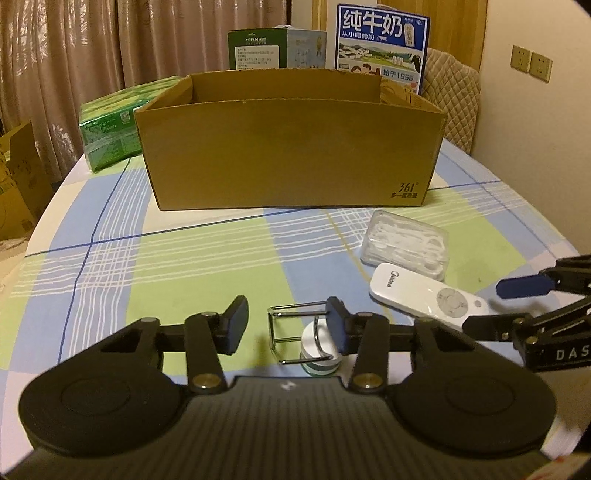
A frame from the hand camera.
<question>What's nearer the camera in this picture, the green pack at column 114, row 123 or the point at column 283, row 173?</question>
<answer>the point at column 283, row 173</answer>
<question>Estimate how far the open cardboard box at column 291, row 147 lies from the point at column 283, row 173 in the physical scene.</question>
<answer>32 millimeters</answer>
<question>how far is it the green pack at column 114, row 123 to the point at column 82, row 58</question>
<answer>1183 millimeters</answer>
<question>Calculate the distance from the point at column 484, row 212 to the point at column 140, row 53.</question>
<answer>1493 millimeters</answer>
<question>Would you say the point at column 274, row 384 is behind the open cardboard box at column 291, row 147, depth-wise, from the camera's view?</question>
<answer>no</answer>
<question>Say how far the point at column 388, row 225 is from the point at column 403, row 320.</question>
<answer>95 millimeters</answer>
